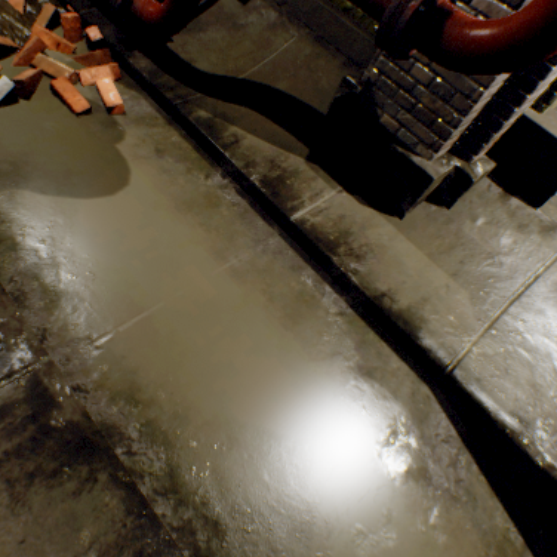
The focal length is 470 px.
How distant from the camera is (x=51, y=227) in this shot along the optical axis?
2.53 meters

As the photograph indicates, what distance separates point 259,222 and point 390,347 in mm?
1108

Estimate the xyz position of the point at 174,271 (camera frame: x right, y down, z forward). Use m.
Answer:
(-0.61, -0.04, 2.66)

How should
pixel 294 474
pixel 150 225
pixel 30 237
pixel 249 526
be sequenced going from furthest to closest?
1. pixel 150 225
2. pixel 30 237
3. pixel 294 474
4. pixel 249 526

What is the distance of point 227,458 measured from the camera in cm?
222

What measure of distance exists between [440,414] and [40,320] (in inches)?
86.9

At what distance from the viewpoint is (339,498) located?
2.32 meters

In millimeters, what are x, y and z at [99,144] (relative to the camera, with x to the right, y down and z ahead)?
(-1200, -902, 3007)

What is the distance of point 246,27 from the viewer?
3846 millimetres

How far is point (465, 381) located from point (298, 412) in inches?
39.2

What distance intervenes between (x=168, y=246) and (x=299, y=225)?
85 cm

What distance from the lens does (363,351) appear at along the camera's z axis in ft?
9.28

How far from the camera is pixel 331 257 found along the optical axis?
2987mm

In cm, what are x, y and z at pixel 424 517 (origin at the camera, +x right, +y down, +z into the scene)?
(70, 116, 251)

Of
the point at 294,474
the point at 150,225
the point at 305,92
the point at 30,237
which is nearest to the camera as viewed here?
the point at 294,474

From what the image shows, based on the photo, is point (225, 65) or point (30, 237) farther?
point (225, 65)

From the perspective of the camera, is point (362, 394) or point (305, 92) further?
point (305, 92)

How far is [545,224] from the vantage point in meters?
3.33

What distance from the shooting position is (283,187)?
3186 millimetres

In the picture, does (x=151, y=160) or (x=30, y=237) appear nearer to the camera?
(x=30, y=237)

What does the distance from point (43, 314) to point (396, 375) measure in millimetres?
1936

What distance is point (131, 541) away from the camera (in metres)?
1.79

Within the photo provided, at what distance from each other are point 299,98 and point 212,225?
139 cm
